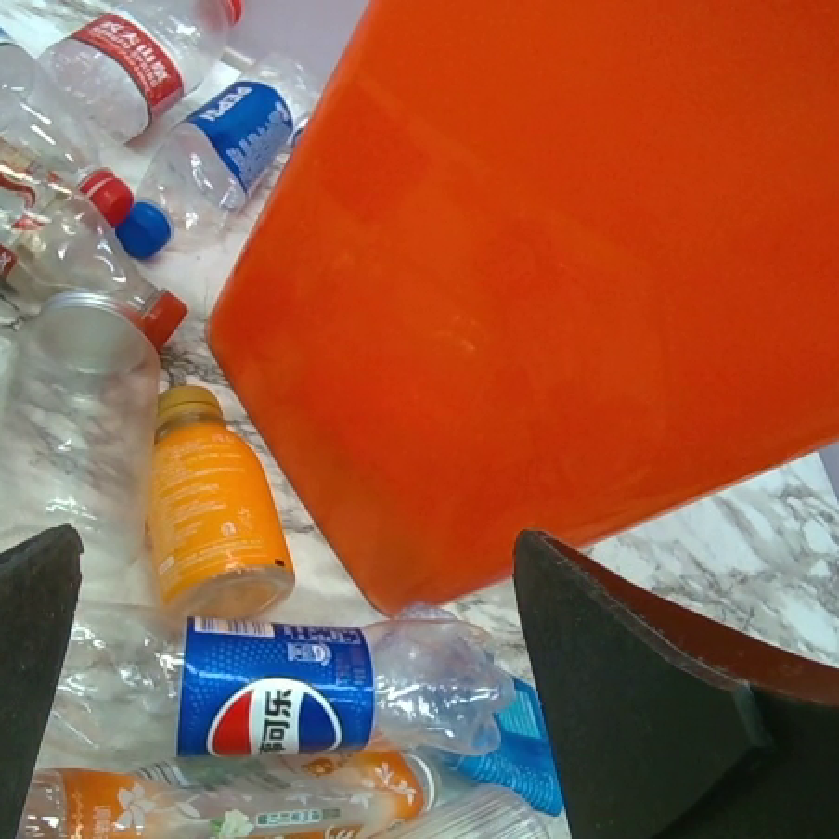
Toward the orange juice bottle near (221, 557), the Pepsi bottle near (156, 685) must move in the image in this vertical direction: up.
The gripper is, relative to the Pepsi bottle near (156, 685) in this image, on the right.
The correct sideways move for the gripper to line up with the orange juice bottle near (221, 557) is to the left.
